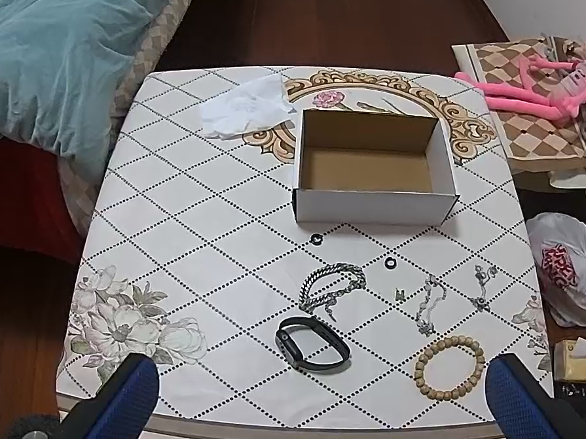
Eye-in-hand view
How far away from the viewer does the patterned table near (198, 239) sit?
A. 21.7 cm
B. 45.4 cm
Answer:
B
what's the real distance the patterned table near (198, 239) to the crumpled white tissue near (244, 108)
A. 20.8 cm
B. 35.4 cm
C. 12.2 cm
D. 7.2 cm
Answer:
A
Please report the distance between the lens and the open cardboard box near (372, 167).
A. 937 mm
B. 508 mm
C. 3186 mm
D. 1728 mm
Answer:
B
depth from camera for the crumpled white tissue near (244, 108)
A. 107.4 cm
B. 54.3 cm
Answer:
B
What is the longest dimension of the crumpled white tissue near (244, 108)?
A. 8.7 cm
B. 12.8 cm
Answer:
B
